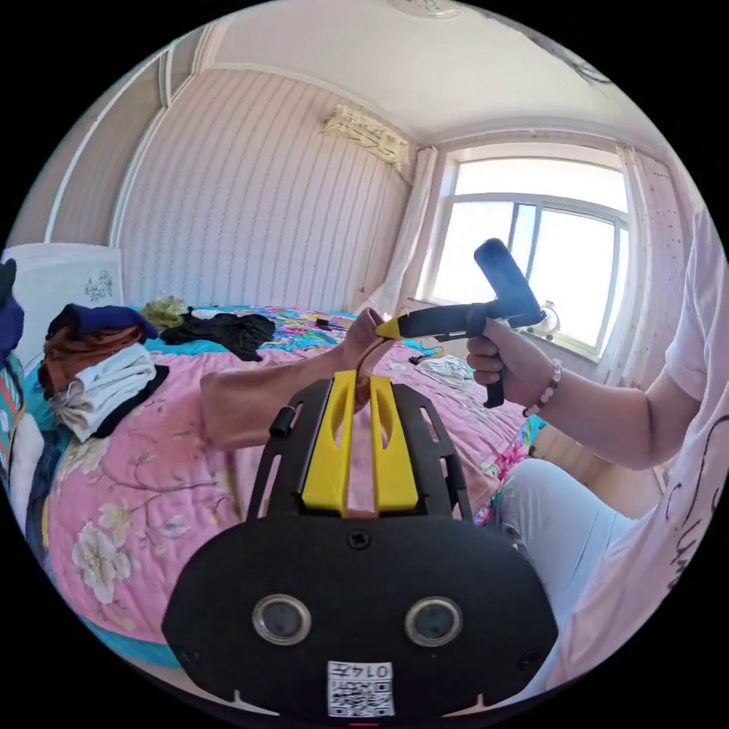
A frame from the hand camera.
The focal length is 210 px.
### How do the surface at [302, 328] and the surface at [416, 213] compare, which is closer to the camera?
I'd say the surface at [302, 328].

### What's the camera's distance to the surface at [519, 258]?
The depth is 1.51 m.

### When you look at this photo, can you tell me which of the two, the surface at [554, 307] or the surface at [272, 303], is positioned farther away from the camera that took it?
The surface at [272, 303].

### What is the direct line distance between the surface at [519, 258] and the surface at [196, 281]?
About 2.84 m.

### Tell me how far into the scene the surface at [196, 281] sits, measured from the camera.
Approximately 1.33 m.

### How far is the surface at [418, 291] from where the picture was taken?
It's roughly 2.28 m from the lens.

### What's the 3D distance the surface at [416, 213] to the surface at [272, 303]?
Roughly 1.82 m in a straight line.

